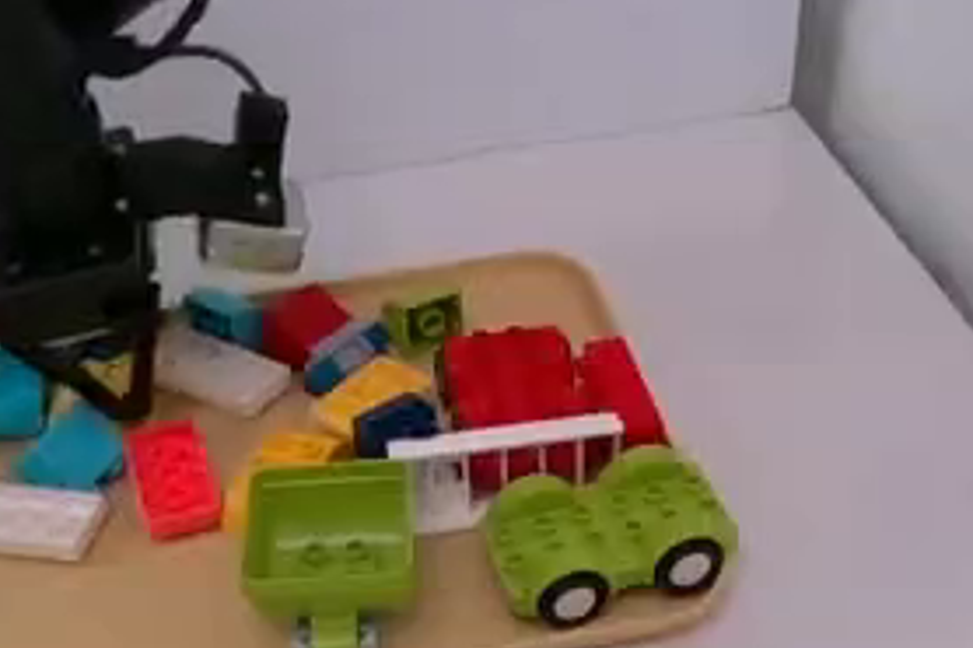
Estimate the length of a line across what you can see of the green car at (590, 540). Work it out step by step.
Real size ≈ 9.1 cm
Edge pixels: (496, 565), (719, 506)
Apparent size = √((719 − 496)² + (565 − 506)²) = 231 px
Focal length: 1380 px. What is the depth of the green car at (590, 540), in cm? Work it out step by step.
Depth = focal length × real size / apparent size = 1380 × 9.1 / 231 = 54.4 cm
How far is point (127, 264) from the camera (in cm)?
54.0
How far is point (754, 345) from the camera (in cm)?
67.8
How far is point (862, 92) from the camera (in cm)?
81.2
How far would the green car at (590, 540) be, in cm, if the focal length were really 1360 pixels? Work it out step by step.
Depth = focal length × real size / apparent size = 1360 × 9.1 / 231 = 53.6 cm
